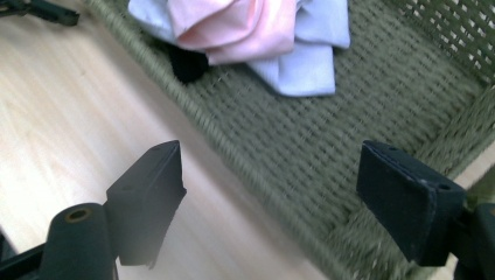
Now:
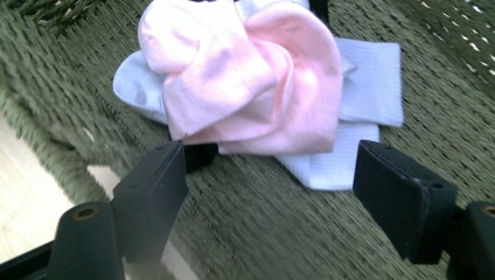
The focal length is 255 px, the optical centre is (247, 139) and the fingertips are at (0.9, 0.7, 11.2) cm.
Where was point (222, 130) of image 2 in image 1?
[209, 35]
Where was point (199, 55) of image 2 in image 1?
out of view
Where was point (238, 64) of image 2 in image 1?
out of view
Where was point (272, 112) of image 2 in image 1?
[247, 19]
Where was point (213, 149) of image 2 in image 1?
[204, 64]
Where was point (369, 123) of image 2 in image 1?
[324, 43]
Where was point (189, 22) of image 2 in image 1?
out of view
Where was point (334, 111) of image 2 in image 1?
[292, 15]
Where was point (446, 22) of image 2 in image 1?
out of view
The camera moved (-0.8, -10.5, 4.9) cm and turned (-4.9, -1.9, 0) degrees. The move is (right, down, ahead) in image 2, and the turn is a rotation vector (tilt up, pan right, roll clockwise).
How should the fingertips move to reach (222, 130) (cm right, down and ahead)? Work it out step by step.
Match in image 1: (209, 35)
Lens distortion: small
With the camera's turn undone = (209, 35) rotated by (4.9, 1.9, 0) degrees = (216, 9)
Disparity in y = 9 − 130 = -121 px
Pixels from centre = 9 − 139 = -130 px
Depth = (focal length × move down − pixels from centre × move ahead) / disparity = (255 × (-10.5) − (-130) × 4.9) / (-121) = (-2677.5 − (-637)) / (-121) = -2040.5 / (-121) = 16.9 cm
Right of the camera = (x − centre x) × depth / focal length = (222 − 247) × 16.9 / 255 = -1.7 cm
Down from the camera = (y − centre y) × depth / focal length = (130 − 139) × 16.9 / 255 = -0.6 cm
From the fingertips = (right, down, depth) − fingertips = (-1.7, -0.6, 16.9) − (0.9, 0.7, 11.2) = (-2.6, -1.3, 5.7) cm
Would the fingertips close on that exact spot? no
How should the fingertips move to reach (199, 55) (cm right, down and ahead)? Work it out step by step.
Match in image 1: out of view, so can't triangulate
Depth by eye ≈ 14.3 cm
Right of the camera = (x − centre x) × depth / focal length = (199 − 247) × 14.3 / 255 = -2.7 cm
Down from the camera = (y − centre y) × depth / focal length = (55 − 139) × 14.3 / 255 = -4.7 cm
From the fingertips = (right, down, depth) − fingertips = (-2.7, -4.7, 14.3) − (0.9, 0.7, 11.2) = (-3.6, -5.4, 3.1) cm
Would the fingertips close on that exact spot? no
